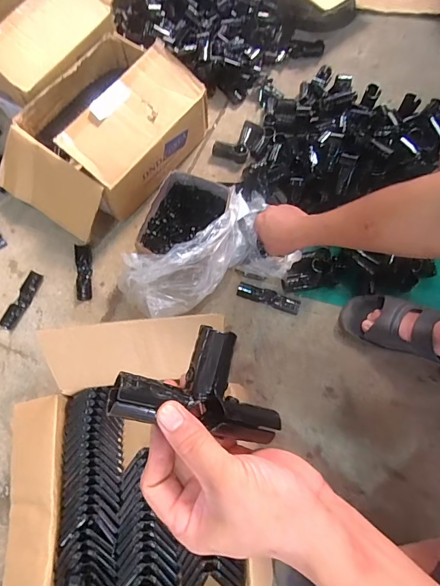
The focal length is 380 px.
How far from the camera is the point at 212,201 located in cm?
80.8

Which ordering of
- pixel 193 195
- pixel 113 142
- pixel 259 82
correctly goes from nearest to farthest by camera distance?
pixel 113 142 → pixel 193 195 → pixel 259 82

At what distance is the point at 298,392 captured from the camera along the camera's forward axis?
0.740m

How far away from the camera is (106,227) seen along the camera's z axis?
0.836 m

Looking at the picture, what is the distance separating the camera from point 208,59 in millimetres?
900

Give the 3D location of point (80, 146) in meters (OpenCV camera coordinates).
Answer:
(-0.264, -0.279, 0.713)

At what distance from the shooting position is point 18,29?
0.842 metres

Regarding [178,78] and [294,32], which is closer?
[178,78]

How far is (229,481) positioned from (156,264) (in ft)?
1.622

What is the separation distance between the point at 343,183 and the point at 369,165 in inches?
2.41

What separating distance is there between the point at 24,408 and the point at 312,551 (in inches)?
22.22

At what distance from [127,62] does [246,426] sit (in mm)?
916

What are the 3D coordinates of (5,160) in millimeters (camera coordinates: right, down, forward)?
(-464, -288, 809)

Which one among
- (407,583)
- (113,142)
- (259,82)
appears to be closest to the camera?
(407,583)

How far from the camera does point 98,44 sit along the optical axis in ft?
2.788

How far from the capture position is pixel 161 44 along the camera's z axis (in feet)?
2.536

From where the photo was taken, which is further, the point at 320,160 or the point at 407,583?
the point at 320,160

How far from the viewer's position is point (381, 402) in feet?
2.392

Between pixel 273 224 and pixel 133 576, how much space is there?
0.561 metres

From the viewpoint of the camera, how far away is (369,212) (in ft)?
1.556

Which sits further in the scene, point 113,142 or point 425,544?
point 113,142

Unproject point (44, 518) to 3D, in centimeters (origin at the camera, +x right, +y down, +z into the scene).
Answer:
(-25.6, 32.9, 55.7)

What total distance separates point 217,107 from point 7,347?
0.730 metres
